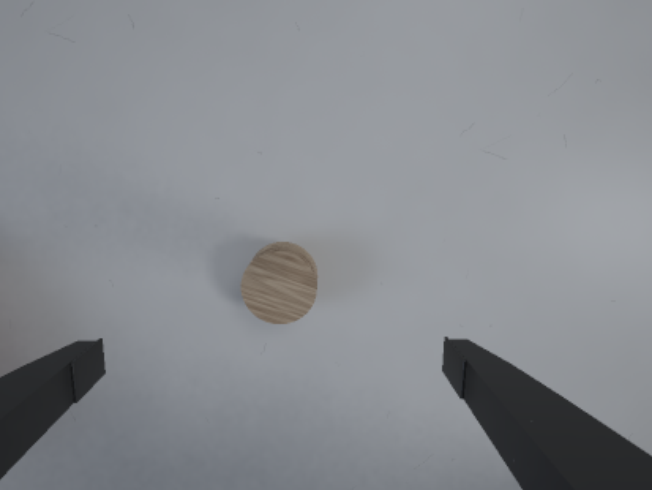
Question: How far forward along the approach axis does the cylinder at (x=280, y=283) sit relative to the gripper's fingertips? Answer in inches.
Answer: The forward distance from the fingertips along the gripper's axis to the cylinder at (x=280, y=283) is 2.9 in.

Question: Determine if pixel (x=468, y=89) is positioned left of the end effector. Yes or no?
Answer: No.

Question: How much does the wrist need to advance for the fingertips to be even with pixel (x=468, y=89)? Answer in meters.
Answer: Along the tool axis, pixel (x=468, y=89) sits beyond the tool tip by 0.089 m.

